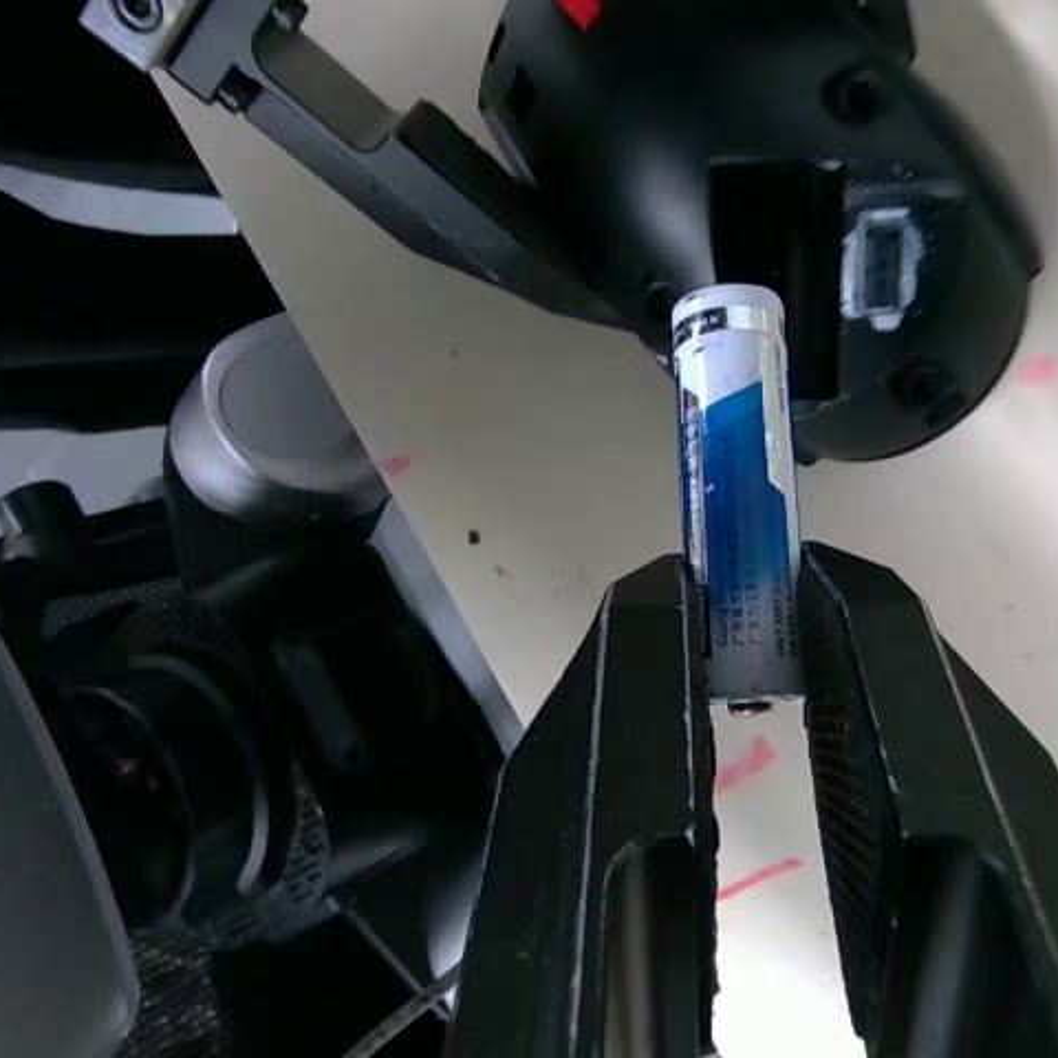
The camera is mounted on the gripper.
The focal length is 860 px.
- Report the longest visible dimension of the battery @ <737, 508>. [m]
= 0.05
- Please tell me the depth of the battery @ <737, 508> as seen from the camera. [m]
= 0.09
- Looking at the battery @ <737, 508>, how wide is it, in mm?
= 12
